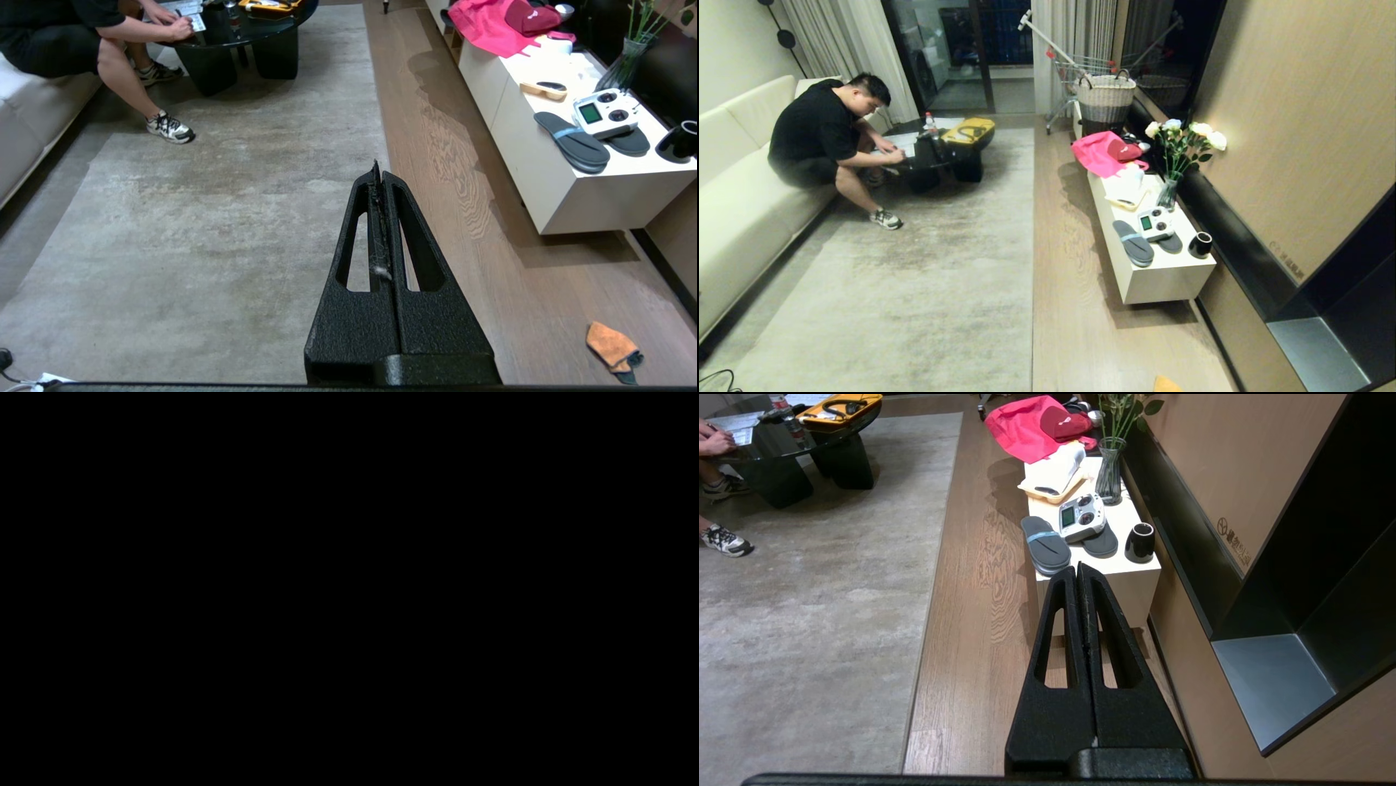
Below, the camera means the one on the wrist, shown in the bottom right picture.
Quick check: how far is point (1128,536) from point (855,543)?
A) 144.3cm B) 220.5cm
A) 144.3cm

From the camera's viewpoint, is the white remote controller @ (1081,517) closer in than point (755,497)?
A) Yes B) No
A) Yes

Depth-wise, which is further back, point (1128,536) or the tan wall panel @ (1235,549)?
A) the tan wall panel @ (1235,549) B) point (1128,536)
B) point (1128,536)

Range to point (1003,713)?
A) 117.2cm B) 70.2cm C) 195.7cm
A) 117.2cm

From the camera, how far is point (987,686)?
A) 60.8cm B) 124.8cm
B) 124.8cm

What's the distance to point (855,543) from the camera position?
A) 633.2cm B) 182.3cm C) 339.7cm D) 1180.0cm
B) 182.3cm

